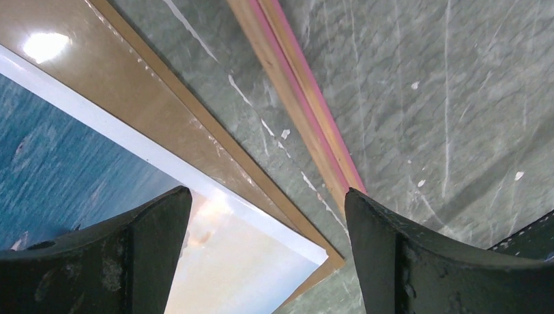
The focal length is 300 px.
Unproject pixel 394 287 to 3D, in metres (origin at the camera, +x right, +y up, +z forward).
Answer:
(0.034, -0.038, 0.086)

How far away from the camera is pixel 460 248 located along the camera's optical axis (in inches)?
2.98

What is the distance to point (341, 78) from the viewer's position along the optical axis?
0.226 meters

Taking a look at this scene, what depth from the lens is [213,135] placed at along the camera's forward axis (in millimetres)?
227

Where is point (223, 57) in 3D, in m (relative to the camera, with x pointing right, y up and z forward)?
(-0.038, 0.070, 0.208)

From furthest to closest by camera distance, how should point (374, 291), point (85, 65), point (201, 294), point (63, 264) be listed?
point (201, 294) → point (85, 65) → point (374, 291) → point (63, 264)

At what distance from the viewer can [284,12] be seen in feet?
0.662

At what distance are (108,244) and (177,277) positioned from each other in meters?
0.219

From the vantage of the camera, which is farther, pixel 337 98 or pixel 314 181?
pixel 314 181

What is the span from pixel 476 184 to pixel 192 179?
271mm

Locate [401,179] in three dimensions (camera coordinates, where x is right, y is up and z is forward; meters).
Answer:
(0.116, -0.021, 0.272)

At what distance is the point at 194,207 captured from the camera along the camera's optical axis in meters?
0.247

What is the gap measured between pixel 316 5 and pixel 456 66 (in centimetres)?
12.7

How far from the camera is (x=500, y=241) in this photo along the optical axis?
1.069 feet

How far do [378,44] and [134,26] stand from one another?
172mm

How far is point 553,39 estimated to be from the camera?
0.240 meters

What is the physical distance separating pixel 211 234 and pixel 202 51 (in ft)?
0.500

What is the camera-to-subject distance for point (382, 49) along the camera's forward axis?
22.2 cm

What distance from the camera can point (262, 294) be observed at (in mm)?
297

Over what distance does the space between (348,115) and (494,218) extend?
0.214 metres

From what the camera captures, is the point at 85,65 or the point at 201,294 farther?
the point at 201,294

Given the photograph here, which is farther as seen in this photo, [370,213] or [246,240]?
[246,240]

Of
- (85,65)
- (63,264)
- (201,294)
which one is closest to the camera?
(63,264)
